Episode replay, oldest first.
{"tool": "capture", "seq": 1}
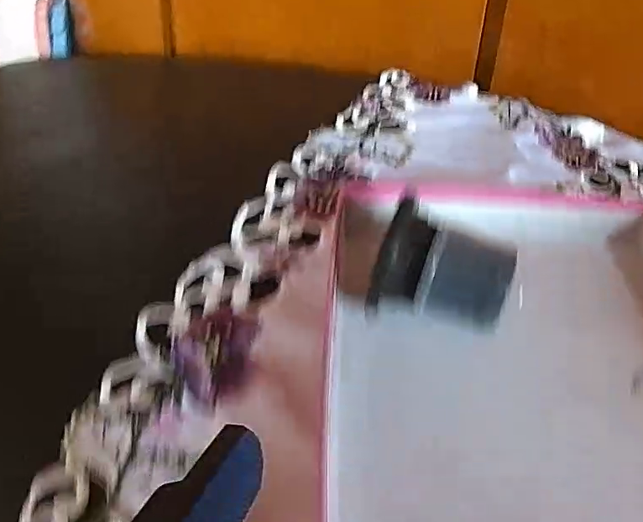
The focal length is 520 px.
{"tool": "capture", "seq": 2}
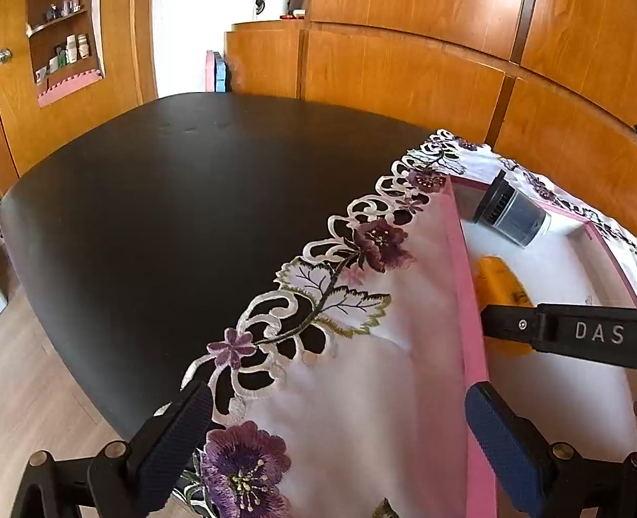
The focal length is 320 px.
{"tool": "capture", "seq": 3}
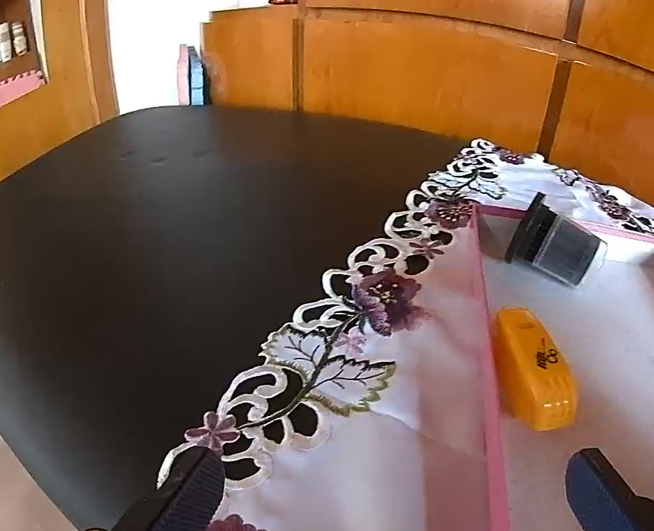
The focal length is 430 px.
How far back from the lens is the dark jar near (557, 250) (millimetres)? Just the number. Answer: 257
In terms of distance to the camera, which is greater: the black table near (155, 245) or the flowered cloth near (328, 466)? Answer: black table
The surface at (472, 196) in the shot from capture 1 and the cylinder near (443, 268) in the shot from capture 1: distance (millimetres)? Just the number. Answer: 71
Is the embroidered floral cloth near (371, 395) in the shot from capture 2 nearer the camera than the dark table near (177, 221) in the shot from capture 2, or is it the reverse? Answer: embroidered floral cloth
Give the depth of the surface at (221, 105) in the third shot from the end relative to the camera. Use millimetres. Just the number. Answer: 451
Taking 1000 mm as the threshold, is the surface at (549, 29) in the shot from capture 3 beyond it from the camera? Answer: No
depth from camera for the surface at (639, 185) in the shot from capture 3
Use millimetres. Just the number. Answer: 458
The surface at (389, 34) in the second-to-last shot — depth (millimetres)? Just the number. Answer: 444
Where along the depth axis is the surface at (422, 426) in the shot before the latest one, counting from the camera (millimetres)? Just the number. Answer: 137
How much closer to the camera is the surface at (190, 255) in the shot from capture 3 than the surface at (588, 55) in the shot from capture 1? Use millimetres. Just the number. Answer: 87
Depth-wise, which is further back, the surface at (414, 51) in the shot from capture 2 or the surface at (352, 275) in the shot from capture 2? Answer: surface at (414, 51) in the shot from capture 2
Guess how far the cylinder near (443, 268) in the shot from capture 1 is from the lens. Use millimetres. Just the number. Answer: 230
